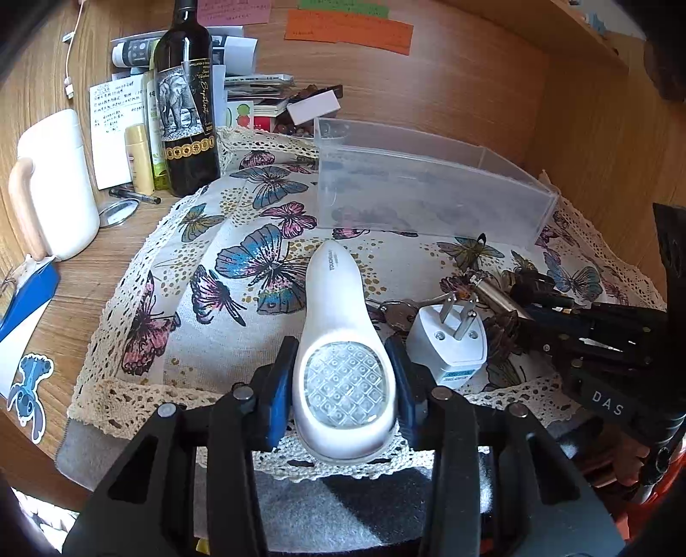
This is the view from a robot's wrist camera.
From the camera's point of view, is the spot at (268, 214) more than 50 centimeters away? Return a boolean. False
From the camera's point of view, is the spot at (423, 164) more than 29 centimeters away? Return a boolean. False
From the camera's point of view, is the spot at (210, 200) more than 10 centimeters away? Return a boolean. True
